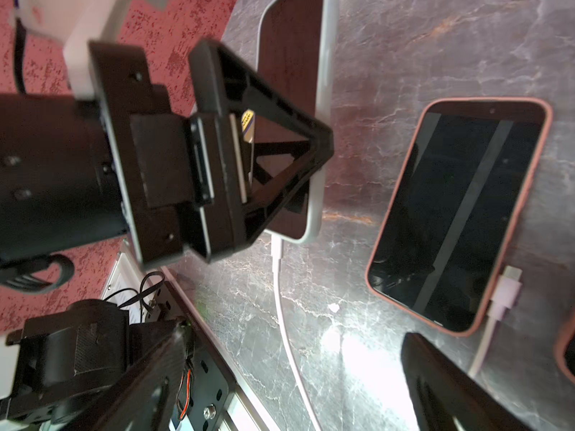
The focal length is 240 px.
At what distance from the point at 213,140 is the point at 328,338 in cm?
18.3

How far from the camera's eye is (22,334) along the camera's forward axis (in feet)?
0.658

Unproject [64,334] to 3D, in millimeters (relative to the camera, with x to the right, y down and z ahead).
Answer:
(-191, 95, 209)

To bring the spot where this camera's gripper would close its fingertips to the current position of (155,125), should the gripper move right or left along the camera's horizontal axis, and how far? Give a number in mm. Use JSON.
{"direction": "left", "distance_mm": 47}

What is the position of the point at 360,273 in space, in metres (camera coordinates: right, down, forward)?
(0.062, 0.045, 0.203)

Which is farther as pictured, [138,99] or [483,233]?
[483,233]

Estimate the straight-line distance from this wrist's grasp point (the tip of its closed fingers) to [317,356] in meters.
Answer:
0.134

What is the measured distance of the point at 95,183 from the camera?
92mm

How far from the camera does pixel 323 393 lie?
0.200m

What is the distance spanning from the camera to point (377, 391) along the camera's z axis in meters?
0.178

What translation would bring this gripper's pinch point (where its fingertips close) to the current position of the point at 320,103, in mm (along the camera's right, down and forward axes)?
(19, -112, 49)

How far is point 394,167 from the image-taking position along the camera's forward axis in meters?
0.206

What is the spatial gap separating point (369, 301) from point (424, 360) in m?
0.118

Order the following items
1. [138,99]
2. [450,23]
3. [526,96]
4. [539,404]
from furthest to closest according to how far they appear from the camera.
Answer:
[450,23]
[526,96]
[539,404]
[138,99]

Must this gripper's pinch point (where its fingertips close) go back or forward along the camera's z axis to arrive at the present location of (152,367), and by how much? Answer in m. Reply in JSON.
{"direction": "back", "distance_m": 0.021}

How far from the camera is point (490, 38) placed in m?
0.184

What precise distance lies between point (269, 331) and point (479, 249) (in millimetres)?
190

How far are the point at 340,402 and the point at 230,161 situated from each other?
19.6 centimetres

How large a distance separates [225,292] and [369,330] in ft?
0.577

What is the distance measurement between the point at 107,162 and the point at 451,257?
200mm

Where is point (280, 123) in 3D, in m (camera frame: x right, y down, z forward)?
(-0.003, -0.044, 0.122)

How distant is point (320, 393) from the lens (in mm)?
202

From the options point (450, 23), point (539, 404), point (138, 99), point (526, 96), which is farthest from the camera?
point (450, 23)

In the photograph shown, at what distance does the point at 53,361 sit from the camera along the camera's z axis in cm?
19.9

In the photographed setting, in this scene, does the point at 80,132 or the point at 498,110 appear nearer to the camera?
the point at 80,132

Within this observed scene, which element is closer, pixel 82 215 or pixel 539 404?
pixel 82 215

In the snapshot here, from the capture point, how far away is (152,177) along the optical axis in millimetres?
84
